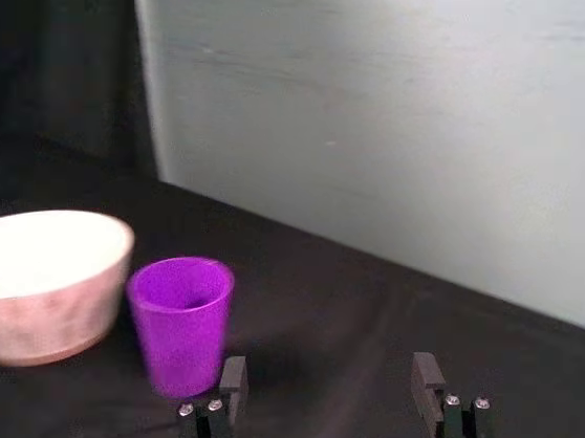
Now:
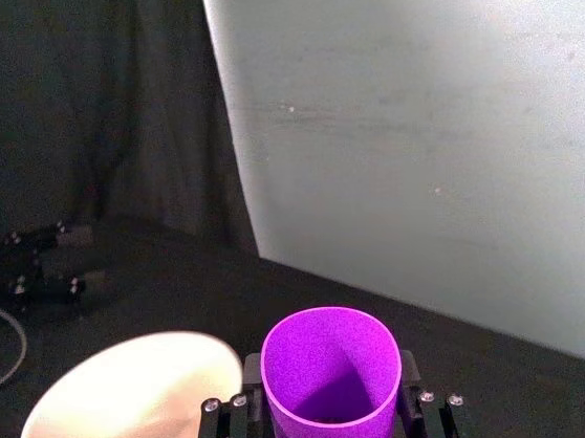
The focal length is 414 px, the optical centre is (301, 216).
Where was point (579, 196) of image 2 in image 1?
[440, 158]
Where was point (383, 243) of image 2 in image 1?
[281, 189]
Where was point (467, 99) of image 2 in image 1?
[364, 63]
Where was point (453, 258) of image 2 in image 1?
[339, 205]
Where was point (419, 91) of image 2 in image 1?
[326, 51]
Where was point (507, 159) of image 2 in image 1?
[391, 121]
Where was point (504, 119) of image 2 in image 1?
[392, 86]
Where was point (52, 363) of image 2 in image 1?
out of view
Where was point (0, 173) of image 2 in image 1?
out of view
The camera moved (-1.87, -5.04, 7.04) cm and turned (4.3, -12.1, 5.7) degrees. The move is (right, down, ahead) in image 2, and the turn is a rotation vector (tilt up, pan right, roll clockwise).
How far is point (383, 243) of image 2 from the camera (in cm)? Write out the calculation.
In image 1: (281, 189)
Lens distortion: small
Corrected for the turn = (281, 189) rotated by (-4.3, 12.1, -5.7) degrees = (368, 218)
Parallax in y = 218 - 243 = -25 px
Pixels from centre = 218 - 216 = 2 px
Depth = (focal length * move down - pixels from centre * move ahead) / parallax = (414 * (-5.04) - 2 * 7.04) / (-25) = (-2086.56 - 14.08) / (-25) = -2100.64 / (-25) = 84.0 cm
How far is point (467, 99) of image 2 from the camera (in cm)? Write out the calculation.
In image 1: (364, 63)
Lens distortion: small
Corrected for the turn = (364, 63) rotated by (-4.3, 12.1, -5.7) degrees = (440, 81)
Parallax in x = 440 - 467 = -27 px
Pixels from centre = 440 - 301 = 139 px
Depth = (focal length * move right - pixels from centre * move ahead) / parallax = (414 * (-1.87) - 139 * 7.04) / (-27) = (-774.18 - 978.56) / (-27) = -1752.74 / (-27) = 64.9 cm
